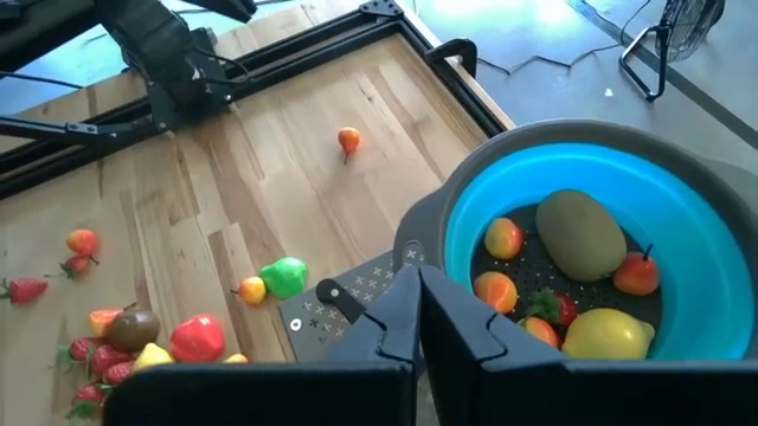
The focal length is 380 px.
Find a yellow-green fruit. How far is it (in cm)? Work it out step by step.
Pixel: (606, 335)
Edge pixels: (566, 333), (654, 333)
Apparent span = 654 - 566 = 88 px
True span ~ 5.6 cm
Distance from the camera = focal length * true span / apparent span = 380 * 5.6 / 88 = 24.2 cm
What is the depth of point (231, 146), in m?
0.580
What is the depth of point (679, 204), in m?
0.262
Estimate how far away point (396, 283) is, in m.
0.091
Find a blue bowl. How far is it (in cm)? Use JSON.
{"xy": [667, 199], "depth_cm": 26.7}
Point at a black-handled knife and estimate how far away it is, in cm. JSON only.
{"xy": [333, 295], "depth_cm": 30.3}
